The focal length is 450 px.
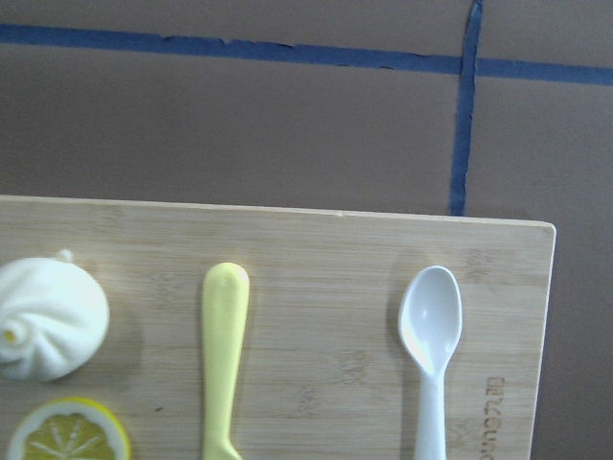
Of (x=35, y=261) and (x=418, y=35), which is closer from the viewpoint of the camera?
(x=35, y=261)

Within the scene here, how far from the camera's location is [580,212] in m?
0.26

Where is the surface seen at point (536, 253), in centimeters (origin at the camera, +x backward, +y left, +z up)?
(-24.6, -12.7, -1.2)

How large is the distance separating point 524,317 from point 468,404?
0.189 ft

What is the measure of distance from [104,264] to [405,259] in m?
0.15

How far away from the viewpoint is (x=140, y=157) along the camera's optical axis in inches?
9.14

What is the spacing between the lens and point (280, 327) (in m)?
0.24

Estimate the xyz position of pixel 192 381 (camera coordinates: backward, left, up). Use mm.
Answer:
(-228, 59, -76)

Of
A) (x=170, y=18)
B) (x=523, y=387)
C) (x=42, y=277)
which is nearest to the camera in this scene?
(x=42, y=277)

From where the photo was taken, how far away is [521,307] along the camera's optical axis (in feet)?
0.81

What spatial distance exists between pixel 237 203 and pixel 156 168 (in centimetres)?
4.5

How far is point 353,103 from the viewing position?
24.1 cm

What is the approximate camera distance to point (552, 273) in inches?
10.22

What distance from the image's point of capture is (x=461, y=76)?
9.63 inches

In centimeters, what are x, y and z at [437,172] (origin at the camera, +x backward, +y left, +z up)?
(-24.9, -7.3, 3.4)

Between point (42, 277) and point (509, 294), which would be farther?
point (509, 294)

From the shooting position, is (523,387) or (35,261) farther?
(523,387)

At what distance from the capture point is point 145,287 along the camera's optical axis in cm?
22.0

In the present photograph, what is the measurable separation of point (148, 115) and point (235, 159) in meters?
0.05

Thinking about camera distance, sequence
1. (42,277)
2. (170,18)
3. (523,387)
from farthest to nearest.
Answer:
(523,387) → (170,18) → (42,277)

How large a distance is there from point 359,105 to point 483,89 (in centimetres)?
7.0

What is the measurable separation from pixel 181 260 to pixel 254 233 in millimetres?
39

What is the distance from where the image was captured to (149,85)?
0.756ft
